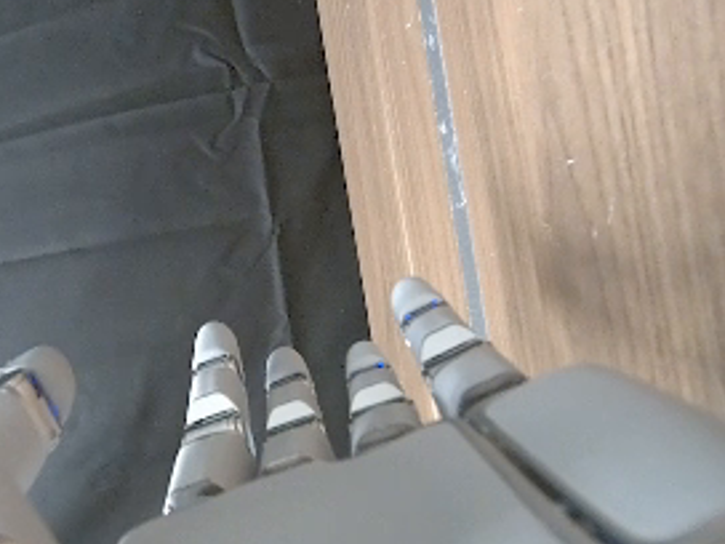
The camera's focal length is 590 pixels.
camera to point (150,81) distance pls
Report lengths in millimeters. Return JSON.
Answer:
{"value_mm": 522}
Work out how far point (406,129) is from the camera's viewpoint. Report lengths in millimeters. Return JSON.
Answer:
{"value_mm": 361}
How far does the camera sit from point (507,129)? Report lengths in millimeters. Return JSON.
Answer:
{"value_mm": 243}
How far from the camera would you say point (201,70) is? Report lengths in millimeters. Return JSON.
Answer:
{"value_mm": 533}
Out of point (657,73) and point (179,124), which one is the farther away? Return JSON.
Answer:
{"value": "point (179,124)"}
Can you tell how far point (107,292) is from the camera? Report lengths in millimeters. Return JSON.
Answer:
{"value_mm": 493}
Could you work out the distance between point (201,70) and point (107,292)? Report lengths in millimeters. Return JSON.
Answer:
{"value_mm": 203}
Compute the norm of the vector from point (179,124) to point (657,73). Report lengths in millimeters. Return JSON.
Answer:
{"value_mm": 433}
